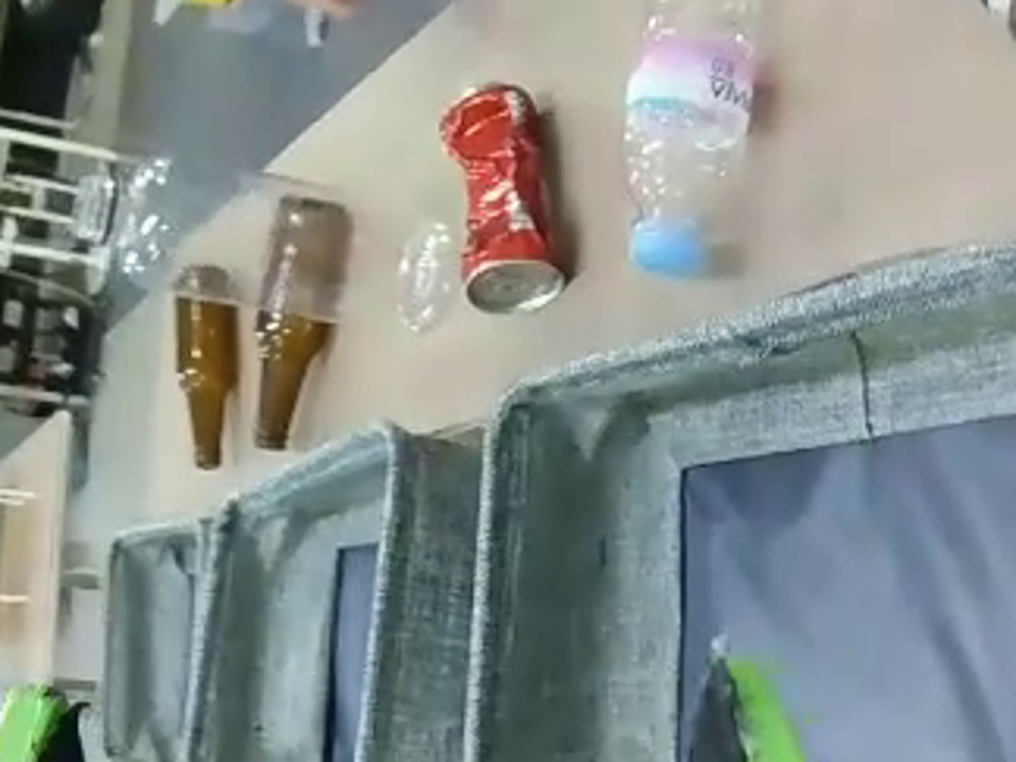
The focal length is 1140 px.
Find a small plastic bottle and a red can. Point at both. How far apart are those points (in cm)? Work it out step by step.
Small plastic bottle: pixel (691, 89), depth: about 44.9 cm
Red can: pixel (490, 130), depth: about 61.4 cm
Difference across the image: about 6.8 cm
Depth difference = 61.4 - 44.9 = 16.5 cm
Total distance = sqrt(difference across the image^2 + depth difference^2) = sqrt(6.8^2 + 16.5^2) = 17.8 cm
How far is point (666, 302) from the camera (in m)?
0.520
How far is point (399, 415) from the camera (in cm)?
74.4
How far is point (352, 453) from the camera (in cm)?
61.4
